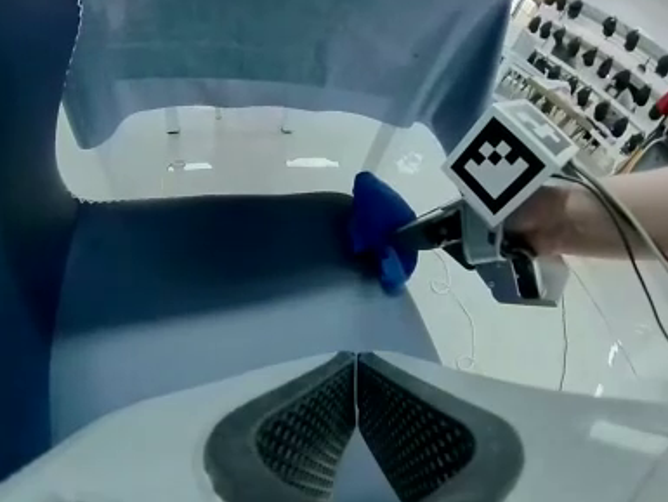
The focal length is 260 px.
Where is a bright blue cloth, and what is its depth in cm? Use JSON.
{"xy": [379, 214], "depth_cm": 30.7}
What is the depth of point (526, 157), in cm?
15.5
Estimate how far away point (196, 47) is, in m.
0.229
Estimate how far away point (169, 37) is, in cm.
20.4
